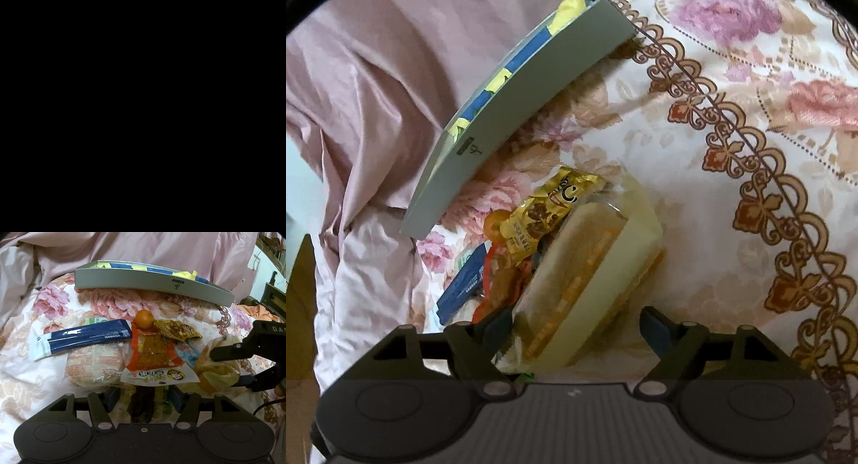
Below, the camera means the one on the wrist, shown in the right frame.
1. Tell me the distance from the camera to the wrapped sandwich located at (593, 271). Give it in m. Digits only.
0.11
2. camera to the point at (570, 331) distance pls
Give it in m. Digits only.
0.11
3. How far is the point at (748, 320) from where the picture was taken in m? Digits only.
0.11
4. Can you tell how far the point at (746, 114) is from the camera in m? Digits only.
0.13
5. what is distance of the point at (497, 256) to the camera
Give it in m. Digits only.
0.25
6. What's the camera depth reading for the point at (584, 431) in m? Digits only.
0.04
7. Distance of the point at (772, 312) from the lens in m? Digits only.
0.10
8. Depth estimate for the point at (599, 130), please. Give it in m. Digits only.
0.22
